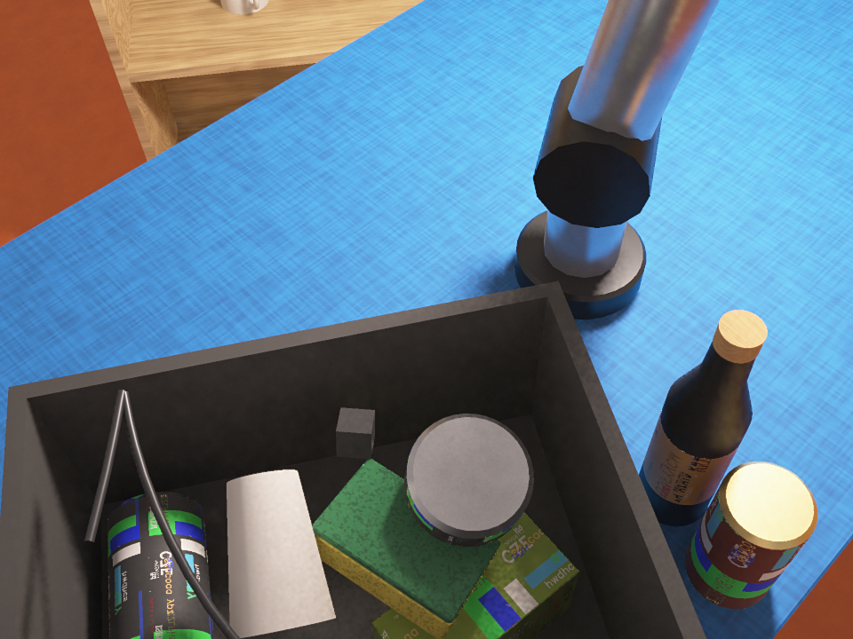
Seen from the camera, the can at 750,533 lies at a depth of 603 millimeters.
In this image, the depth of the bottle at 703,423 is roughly 620 millimeters.
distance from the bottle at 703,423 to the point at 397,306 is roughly 350 millimeters
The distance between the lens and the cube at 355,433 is 626 millimeters.
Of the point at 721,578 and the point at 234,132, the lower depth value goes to the point at 721,578.
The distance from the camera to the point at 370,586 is 596 millimeters.
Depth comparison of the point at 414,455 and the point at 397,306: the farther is the point at 397,306.
